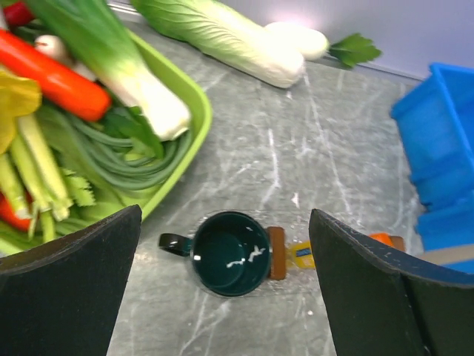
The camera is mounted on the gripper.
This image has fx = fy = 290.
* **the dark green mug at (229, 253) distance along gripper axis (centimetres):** 8.7
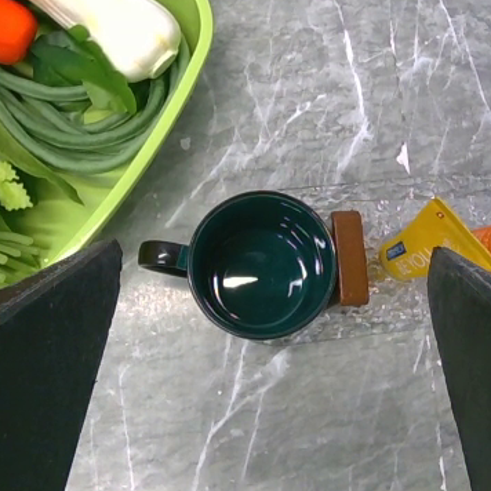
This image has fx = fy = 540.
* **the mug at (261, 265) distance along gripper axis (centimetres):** 12.8
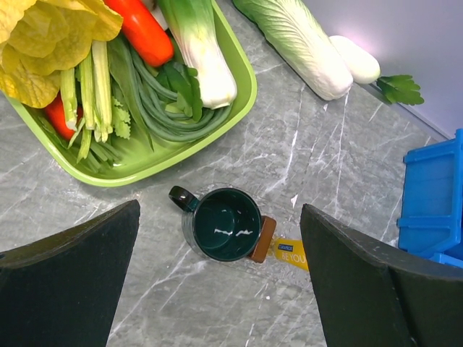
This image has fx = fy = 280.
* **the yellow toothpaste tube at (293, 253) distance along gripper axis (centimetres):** 6.4
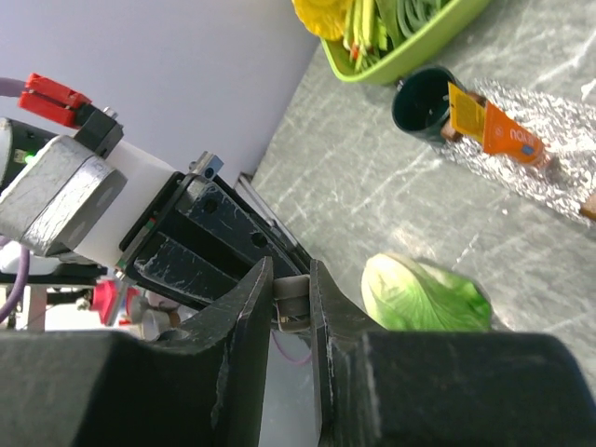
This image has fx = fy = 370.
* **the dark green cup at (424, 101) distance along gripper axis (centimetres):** 38.1
